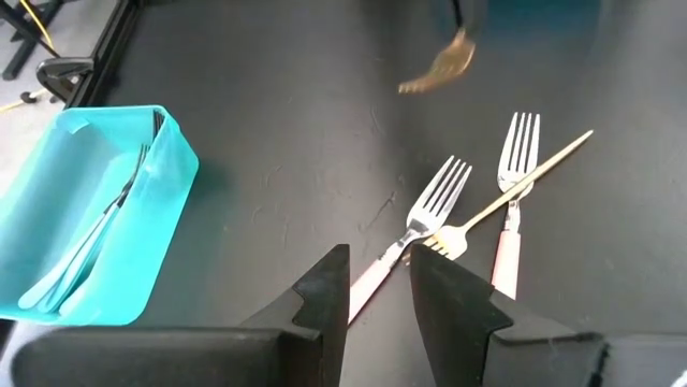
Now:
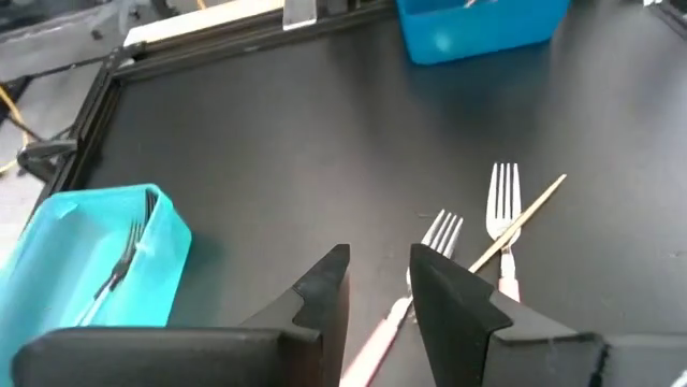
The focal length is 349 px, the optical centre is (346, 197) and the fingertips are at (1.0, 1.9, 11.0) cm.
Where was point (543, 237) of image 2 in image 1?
[557, 192]
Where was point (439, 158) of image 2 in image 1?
[457, 101]
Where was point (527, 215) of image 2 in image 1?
[542, 170]
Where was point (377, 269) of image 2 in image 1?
[377, 211]
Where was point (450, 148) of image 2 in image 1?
[470, 91]
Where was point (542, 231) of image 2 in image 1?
[557, 187]
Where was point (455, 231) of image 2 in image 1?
[461, 181]
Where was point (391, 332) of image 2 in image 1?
[384, 271]
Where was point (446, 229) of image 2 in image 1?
[451, 178]
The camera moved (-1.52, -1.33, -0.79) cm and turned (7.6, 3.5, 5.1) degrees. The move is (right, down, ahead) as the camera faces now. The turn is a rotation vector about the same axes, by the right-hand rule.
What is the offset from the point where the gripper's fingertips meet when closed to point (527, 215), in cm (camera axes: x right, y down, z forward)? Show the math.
Match in image 1: (542, 170)
Lens distortion: small
With the camera's turn undone = (542, 170) rotated by (-7.6, -3.5, -5.1) degrees = (513, 201)
Shift in x = 513 - 527 = -14 px
Pixels from centre = 513 - 346 = 167 px
Depth = (focal length * move right - pixels from centre * move ahead) / shift = (349 * (-1.52) - 167 * (-0.79)) / (-14) = (-530.48 - (-131.93)) / (-14) = -398.55 / (-14) = 28.5 cm
Right of the camera = (x - centre x) * depth / focal length = (527 - 346) * 28.5 / 349 = 14.8 cm
Down from the camera = (y - centre y) * depth / focal length = (215 - 197) * 28.5 / 349 = 1.5 cm
Offset = (right, down, depth) - fingertips = (14.8, 1.5, 28.5) - (1.0, 1.9, 11.0) = (13.8, -0.4, 17.5) cm
If I closed now, would that point be between the fingertips? no
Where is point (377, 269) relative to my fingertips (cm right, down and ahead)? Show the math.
Match in image 1: (377, 211)
Lens distortion: small
With the camera's turn undone = (377, 211) rotated by (-7.6, -3.5, -5.1) degrees = (359, 256)
Shift in x = 359 - 377 = -18 px
Pixels from centre = 359 - 346 = 13 px
Depth = (focal length * move right - pixels from centre * move ahead) / shift = (349 * (-1.52) - 13 * (-0.79)) / (-18) = (-530.48 - (-10.27)) / (-18) = -520.21 / (-18) = 28.9 cm
Right of the camera = (x - centre x) * depth / focal length = (377 - 346) * 28.9 / 349 = 2.6 cm
Down from the camera = (y - centre y) * depth / focal length = (269 - 197) * 28.9 / 349 = 6.0 cm
Offset = (right, down, depth) - fingertips = (2.6, 6.0, 28.9) - (1.0, 1.9, 11.0) = (1.6, 4.1, 17.9) cm
If I closed now, would that point be between the fingertips? no
